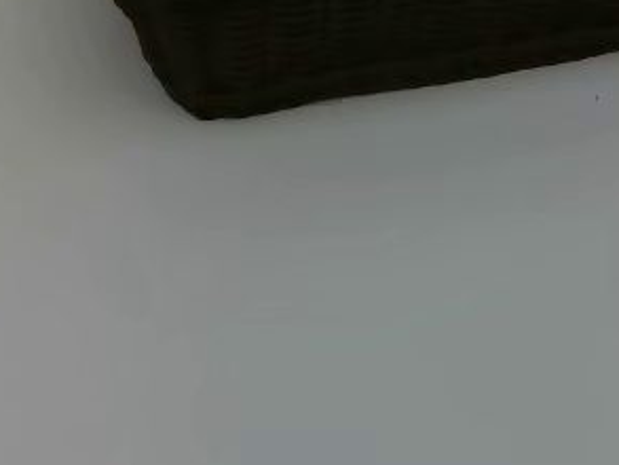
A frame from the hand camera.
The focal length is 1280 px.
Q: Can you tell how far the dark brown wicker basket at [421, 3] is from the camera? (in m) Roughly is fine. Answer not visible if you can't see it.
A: 0.50 m
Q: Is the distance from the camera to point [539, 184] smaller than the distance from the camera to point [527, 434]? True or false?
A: false
